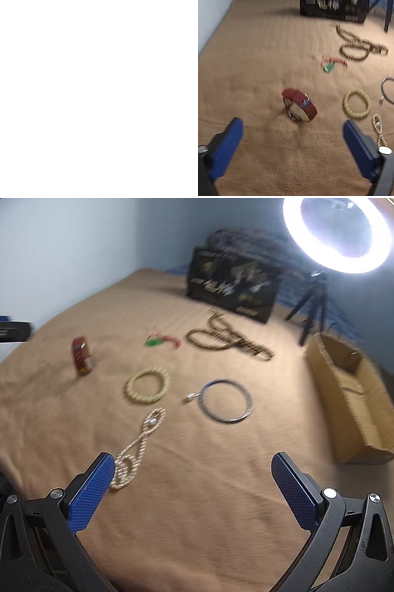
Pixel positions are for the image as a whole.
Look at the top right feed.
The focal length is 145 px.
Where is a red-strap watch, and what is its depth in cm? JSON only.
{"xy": [299, 107], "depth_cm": 20.2}
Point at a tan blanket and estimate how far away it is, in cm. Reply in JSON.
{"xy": [267, 168], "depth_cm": 18.8}
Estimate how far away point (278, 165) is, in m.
0.192
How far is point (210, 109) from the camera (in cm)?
24.1
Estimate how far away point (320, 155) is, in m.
0.201
